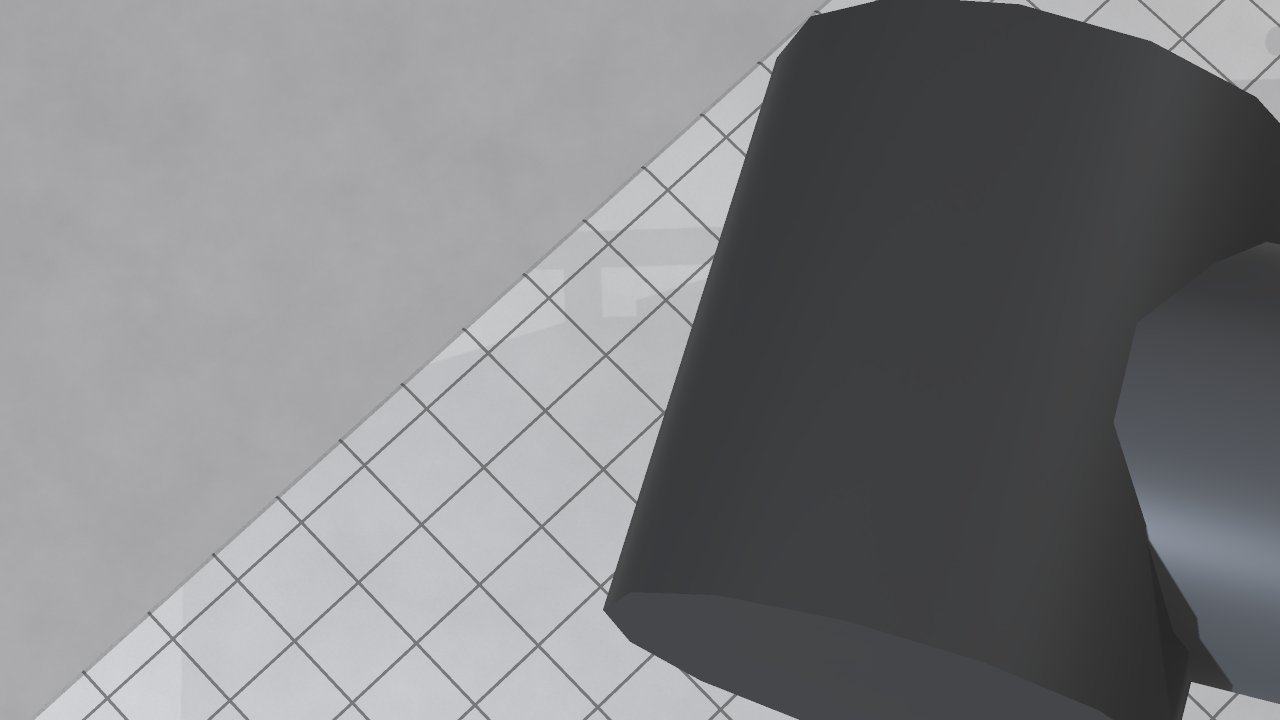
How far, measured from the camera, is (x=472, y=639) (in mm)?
940

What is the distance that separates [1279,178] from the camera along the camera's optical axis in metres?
0.387

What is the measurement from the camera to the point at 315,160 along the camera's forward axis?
5.439ft

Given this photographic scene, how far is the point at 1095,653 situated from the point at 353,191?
1.326 m

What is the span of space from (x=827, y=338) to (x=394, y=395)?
611 mm

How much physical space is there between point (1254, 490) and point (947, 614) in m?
0.046

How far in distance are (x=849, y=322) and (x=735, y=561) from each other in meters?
0.037

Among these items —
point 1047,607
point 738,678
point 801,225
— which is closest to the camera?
point 1047,607

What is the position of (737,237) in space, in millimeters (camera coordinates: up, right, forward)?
(18, 15, 393)

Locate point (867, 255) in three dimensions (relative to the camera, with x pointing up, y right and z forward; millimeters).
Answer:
(15, 32, 370)

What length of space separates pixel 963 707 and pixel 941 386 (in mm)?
51

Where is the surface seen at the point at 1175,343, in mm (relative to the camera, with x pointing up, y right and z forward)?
(2, 74, 364)

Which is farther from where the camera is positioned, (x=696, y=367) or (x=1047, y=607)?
(x=696, y=367)

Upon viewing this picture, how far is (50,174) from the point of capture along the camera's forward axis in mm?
1655

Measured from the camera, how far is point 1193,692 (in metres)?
0.934

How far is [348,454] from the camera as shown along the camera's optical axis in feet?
3.151

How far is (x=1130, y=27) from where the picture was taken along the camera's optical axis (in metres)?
1.009

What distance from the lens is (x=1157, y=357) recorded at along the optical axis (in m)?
0.364

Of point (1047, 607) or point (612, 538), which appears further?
point (612, 538)

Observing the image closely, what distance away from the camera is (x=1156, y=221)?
1.214 feet

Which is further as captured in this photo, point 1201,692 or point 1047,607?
point 1201,692

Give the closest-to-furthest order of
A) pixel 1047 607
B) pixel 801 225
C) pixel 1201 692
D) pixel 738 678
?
pixel 1047 607, pixel 801 225, pixel 738 678, pixel 1201 692
